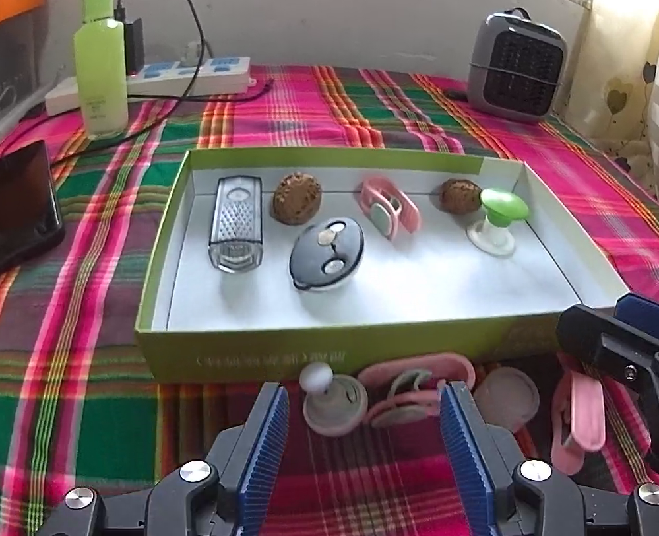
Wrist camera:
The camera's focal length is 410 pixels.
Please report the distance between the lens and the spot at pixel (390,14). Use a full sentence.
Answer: From where the picture was taken, the spot at pixel (390,14) is about 55.3 cm away.
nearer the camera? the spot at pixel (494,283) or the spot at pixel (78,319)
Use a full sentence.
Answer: In the depth comparison of the spot at pixel (494,283) and the spot at pixel (78,319), the closer one is the spot at pixel (78,319).
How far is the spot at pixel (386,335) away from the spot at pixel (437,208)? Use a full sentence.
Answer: Between the spot at pixel (386,335) and the spot at pixel (437,208), the distance is 14.7 cm.
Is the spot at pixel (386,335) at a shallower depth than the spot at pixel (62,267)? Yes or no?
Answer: yes
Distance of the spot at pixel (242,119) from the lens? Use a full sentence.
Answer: The photo places the spot at pixel (242,119) at a depth of 35.2 cm.
